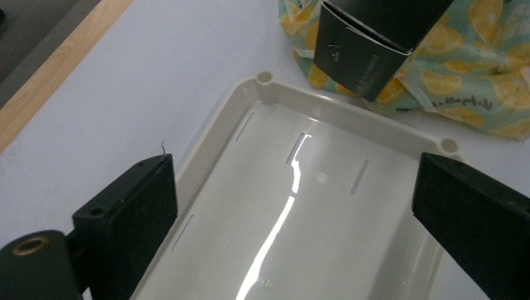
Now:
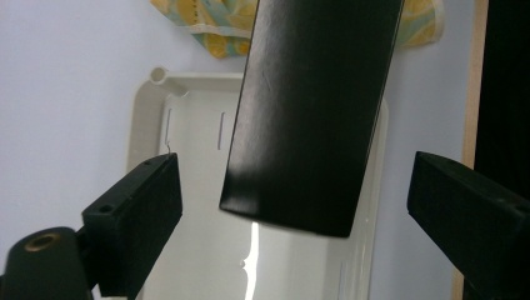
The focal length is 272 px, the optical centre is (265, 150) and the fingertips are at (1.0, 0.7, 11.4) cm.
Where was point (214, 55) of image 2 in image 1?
[312, 84]
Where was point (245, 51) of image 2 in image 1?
[343, 92]
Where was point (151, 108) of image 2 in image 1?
[240, 104]
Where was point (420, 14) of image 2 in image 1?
[523, 108]
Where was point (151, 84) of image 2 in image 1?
[255, 83]
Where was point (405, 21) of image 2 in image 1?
[507, 109]
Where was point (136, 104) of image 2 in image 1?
[233, 95]
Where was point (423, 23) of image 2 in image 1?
[523, 116]
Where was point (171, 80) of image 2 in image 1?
[273, 86]
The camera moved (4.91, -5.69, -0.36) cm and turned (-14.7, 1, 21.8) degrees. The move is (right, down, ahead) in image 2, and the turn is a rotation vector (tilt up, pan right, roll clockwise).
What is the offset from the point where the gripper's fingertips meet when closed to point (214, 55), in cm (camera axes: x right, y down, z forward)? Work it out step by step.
In image 1: (312, 84)
Lens distortion: small
Corrected for the turn = (312, 84) rotated by (14.7, -1, -21.8) degrees = (267, -9)
Disparity in y = -9 - 55 = -64 px
Pixels from centre = -9 - 150 = -159 px
Depth = (focal length · move down - pixels from centre · move ahead) / disparity = (272 · (-5.69) - (-159) · (-0.36)) / (-64) = (-1547.68 - 57.24) / (-64) = -1604.92 / (-64) = 25.1 cm
Right of the camera = (x - centre x) · depth / focal length = (214 - 265) · 25.1 / 272 = -4.7 cm
Down from the camera = (y - centre y) · depth / focal length = (55 - 150) · 25.1 / 272 = -8.8 cm
Offset = (right, down, depth) - fingertips = (-4.7, -8.8, 25.1) - (1.0, 0.7, 11.4) = (-5.7, -9.5, 13.7) cm
Would the fingertips close on that exact spot? no
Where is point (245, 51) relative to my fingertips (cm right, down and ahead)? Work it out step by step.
In image 1: (343, 92)
Lens distortion: small
Corrected for the turn = (343, 92) rotated by (14.7, -1, -21.8) degrees = (302, -13)
Disparity in y = -13 - 51 = -64 px
Pixels from centre = -13 - 150 = -163 px
Depth = (focal length · move down - pixels from centre · move ahead) / disparity = (272 · (-5.69) - (-163) · (-0.36)) / (-64) = (-1547.68 - 58.68) / (-64) = -1606.36 / (-64) = 25.1 cm
Right of the camera = (x - centre x) · depth / focal length = (245 - 265) · 25.1 / 272 = -1.8 cm
Down from the camera = (y - centre y) · depth / focal length = (51 - 150) · 25.1 / 272 = -9.1 cm
Offset = (right, down, depth) - fingertips = (-1.8, -9.1, 25.1) - (1.0, 0.7, 11.4) = (-2.8, -9.8, 13.7) cm
Would the fingertips close on that exact spot? no
